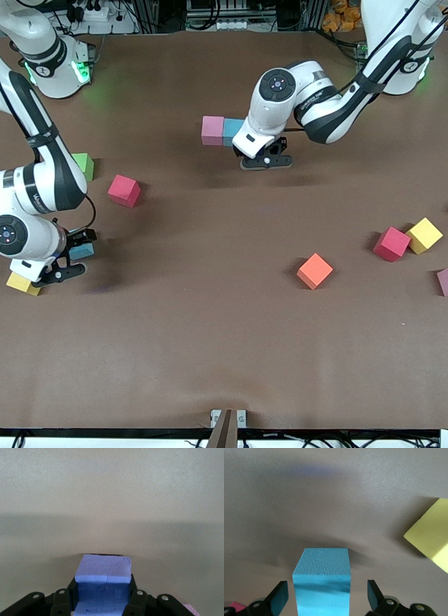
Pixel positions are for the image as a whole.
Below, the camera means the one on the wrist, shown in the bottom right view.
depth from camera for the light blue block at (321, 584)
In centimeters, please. About 13.4 centimeters.
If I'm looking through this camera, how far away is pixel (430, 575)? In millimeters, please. About 204 millimeters.
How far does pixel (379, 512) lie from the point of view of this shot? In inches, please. About 6.7 inches.
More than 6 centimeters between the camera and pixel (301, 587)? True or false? True.
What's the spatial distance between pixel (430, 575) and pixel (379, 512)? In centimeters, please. About 13.3 centimeters.
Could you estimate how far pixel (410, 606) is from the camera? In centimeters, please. About 9.8 centimeters.
